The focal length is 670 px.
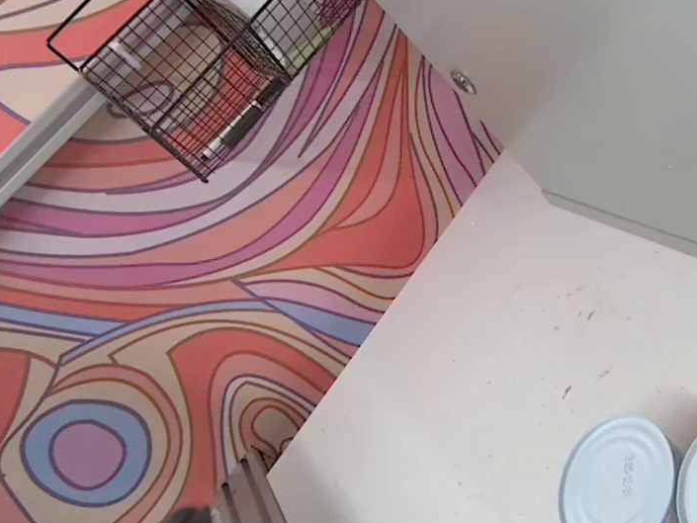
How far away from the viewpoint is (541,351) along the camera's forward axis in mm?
557

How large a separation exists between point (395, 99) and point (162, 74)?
262 millimetres

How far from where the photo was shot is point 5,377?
77.0 cm

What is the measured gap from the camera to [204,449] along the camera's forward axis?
84.6 centimetres

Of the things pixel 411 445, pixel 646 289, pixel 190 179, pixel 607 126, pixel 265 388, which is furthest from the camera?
pixel 265 388

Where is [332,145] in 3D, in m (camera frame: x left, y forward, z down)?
(0.013, 0.821, -0.132)

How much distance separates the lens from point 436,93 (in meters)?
0.85

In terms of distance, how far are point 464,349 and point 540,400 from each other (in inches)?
4.95

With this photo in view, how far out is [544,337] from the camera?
0.56 m

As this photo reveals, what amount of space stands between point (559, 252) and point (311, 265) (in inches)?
12.94

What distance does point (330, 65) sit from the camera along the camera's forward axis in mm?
800

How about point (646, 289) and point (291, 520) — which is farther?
point (291, 520)

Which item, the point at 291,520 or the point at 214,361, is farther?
the point at 214,361

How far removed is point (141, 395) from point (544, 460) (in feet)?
1.56

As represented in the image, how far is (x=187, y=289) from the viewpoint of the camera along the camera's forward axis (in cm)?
80.5

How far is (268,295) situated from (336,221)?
0.356 feet

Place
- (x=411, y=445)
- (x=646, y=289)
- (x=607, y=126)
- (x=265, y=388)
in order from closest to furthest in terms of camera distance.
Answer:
(x=607, y=126)
(x=646, y=289)
(x=411, y=445)
(x=265, y=388)

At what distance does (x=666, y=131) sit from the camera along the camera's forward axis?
0.35m

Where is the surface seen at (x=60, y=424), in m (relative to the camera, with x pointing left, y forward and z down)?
(0.269, 0.795, 0.144)

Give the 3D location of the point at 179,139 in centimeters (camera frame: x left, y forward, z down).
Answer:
(16.1, 73.4, -12.0)

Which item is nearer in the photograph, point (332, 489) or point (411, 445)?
point (411, 445)

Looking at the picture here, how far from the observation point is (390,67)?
0.82 meters

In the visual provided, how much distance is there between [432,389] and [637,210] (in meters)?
0.26
